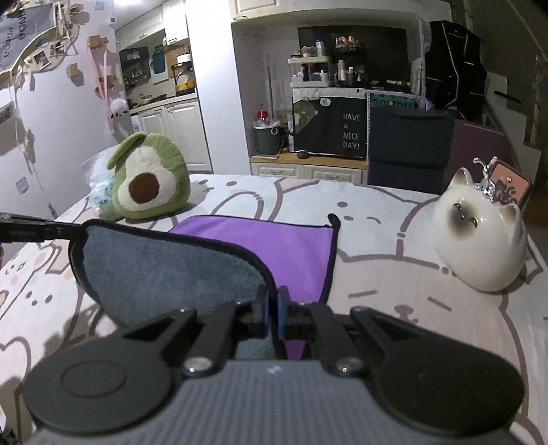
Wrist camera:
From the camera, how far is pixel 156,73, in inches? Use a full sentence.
From where the picture was taken, pixel 156,73 is about 98.1 in away.
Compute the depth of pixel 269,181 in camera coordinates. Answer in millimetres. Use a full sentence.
Looking through the camera, pixel 269,181 is about 570 mm away.
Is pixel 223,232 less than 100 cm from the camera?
Yes
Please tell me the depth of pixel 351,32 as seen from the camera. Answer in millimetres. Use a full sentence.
The depth of pixel 351,32 is 1592 mm.
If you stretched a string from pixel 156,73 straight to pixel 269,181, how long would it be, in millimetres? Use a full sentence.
Between pixel 156,73 and pixel 269,181, the distance is 3062 mm.
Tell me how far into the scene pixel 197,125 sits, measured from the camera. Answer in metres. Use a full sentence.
Pixel 197,125 sits 2.221 m from the camera.
